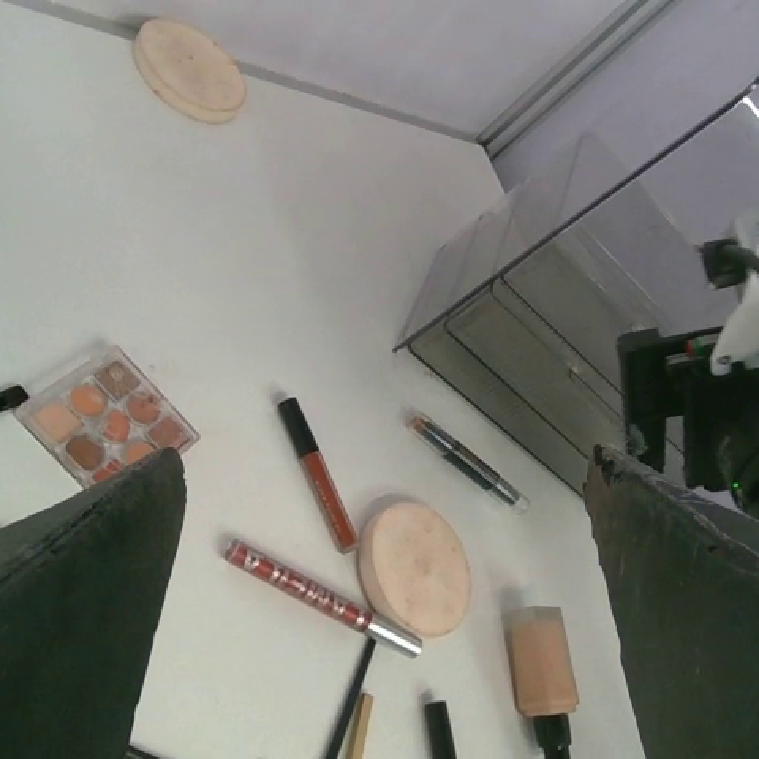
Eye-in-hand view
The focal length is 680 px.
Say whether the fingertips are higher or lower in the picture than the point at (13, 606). The fingertips are higher in the picture.
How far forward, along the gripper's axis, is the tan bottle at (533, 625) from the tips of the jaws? The tan bottle at (533, 625) is 0.086m ahead.
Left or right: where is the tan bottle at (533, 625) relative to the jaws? Right!
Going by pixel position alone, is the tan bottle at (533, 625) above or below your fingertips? In the photo, the tan bottle at (533, 625) is below the fingertips.
